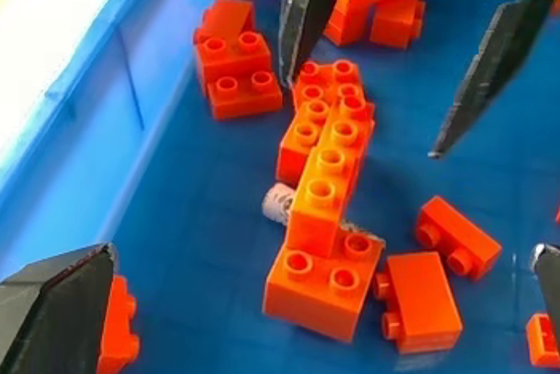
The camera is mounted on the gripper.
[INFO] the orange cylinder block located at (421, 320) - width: 2.0 cm.
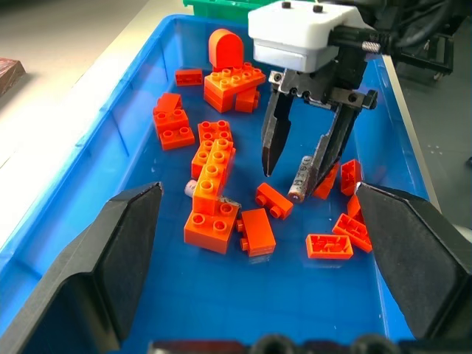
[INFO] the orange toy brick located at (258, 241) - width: 1.9 cm.
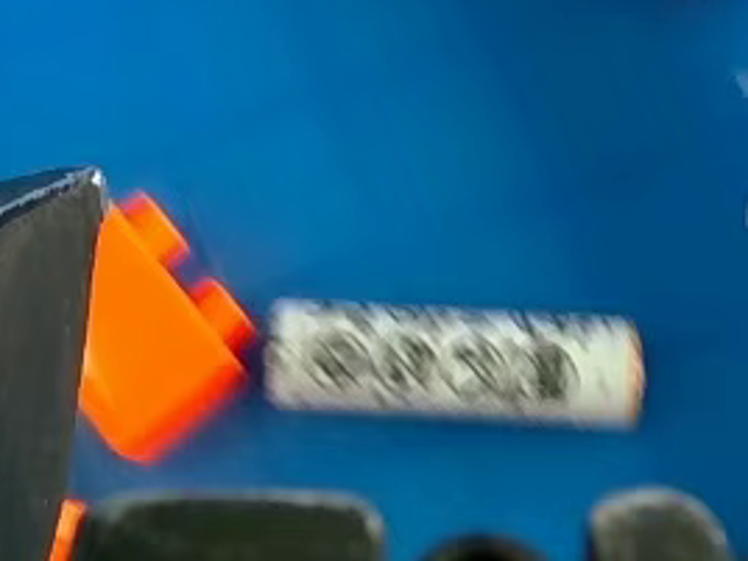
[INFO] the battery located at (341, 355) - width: 1.3 cm.
